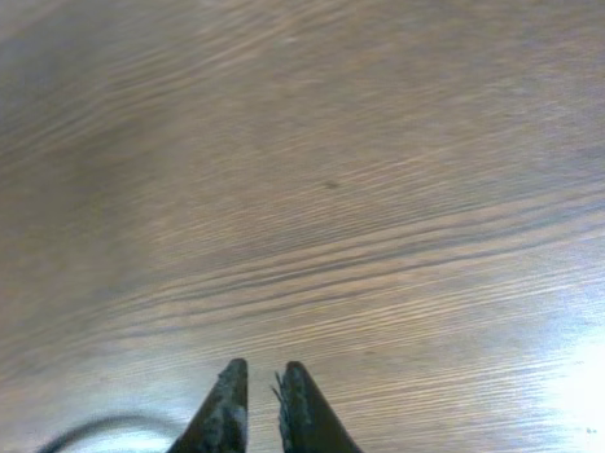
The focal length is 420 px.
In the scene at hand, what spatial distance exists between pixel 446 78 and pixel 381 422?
0.221 meters

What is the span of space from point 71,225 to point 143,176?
7.7 cm

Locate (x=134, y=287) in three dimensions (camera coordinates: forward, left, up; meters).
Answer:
(0.313, 0.129, -0.047)

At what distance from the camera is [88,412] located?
32.8cm

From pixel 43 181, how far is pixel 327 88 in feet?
0.786

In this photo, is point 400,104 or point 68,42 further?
point 68,42

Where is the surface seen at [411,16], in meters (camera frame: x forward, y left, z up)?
(0.262, -0.066, 0.129)

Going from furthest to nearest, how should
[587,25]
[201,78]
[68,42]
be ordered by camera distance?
[68,42]
[201,78]
[587,25]

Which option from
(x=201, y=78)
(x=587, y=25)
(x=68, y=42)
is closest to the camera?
(x=587, y=25)

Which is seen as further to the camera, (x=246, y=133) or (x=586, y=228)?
(x=246, y=133)

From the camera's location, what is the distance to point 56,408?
1.099ft

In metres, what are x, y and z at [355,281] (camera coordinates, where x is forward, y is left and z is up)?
(0.277, -0.034, -0.036)

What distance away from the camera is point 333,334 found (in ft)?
0.923

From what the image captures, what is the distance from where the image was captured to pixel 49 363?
0.335m

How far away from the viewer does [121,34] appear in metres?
0.306

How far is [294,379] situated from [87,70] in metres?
0.322

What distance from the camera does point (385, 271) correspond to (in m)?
0.272

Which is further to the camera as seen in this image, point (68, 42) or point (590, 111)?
point (68, 42)

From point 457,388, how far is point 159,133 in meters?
0.264

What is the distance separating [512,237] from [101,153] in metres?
0.291

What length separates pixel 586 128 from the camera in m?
0.245

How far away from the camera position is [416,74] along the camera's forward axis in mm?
263

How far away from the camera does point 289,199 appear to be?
11.15 inches
